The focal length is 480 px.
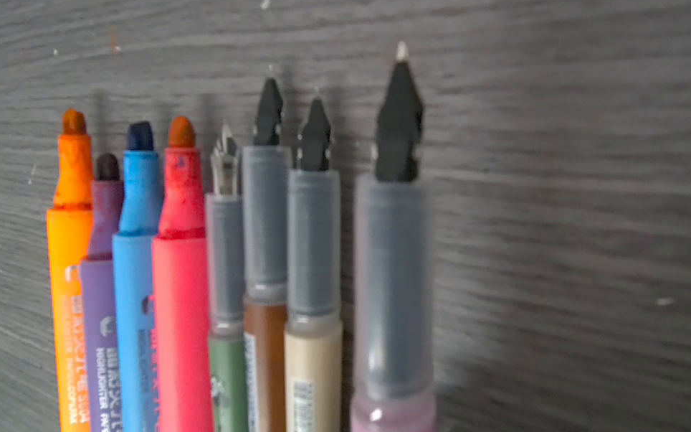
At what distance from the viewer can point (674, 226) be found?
0.066 metres

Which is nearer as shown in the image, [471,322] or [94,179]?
[471,322]

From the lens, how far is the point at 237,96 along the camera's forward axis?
115 mm

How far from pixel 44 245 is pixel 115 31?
0.259 ft

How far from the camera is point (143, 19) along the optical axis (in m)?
0.132

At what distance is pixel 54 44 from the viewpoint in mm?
158

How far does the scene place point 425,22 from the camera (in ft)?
0.281

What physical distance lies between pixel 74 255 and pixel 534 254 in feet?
0.407

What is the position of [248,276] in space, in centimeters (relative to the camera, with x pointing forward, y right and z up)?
(10.5, -2.0, -1.2)

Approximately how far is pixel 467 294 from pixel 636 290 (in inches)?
1.11

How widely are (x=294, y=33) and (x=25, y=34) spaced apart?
11.4 cm

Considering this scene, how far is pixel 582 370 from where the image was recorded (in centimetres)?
7.6

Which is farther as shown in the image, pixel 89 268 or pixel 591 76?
pixel 89 268

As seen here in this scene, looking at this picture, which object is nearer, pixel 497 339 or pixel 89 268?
pixel 497 339

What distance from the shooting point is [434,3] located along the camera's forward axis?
84 mm

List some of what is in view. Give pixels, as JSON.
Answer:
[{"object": "uncapped pale pink pen", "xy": [393, 380]}]

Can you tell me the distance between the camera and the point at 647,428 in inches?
2.80

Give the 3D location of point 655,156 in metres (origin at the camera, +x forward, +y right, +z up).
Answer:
(0.067, 0.046, 0.008)
